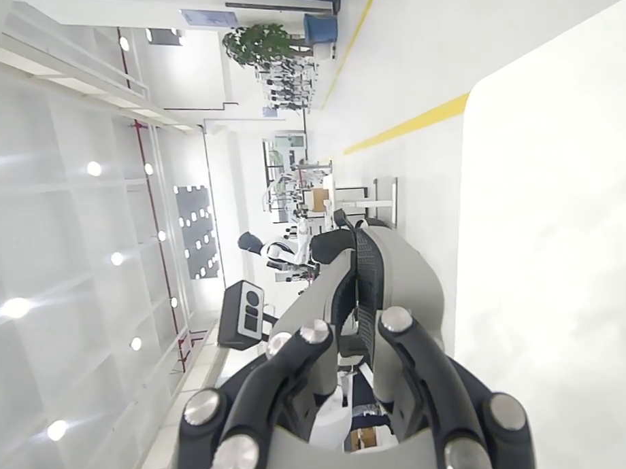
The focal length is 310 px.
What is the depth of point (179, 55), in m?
6.22
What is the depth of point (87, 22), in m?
4.38
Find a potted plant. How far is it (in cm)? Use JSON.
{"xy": [263, 44], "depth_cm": 483.1}
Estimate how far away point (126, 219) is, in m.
5.44
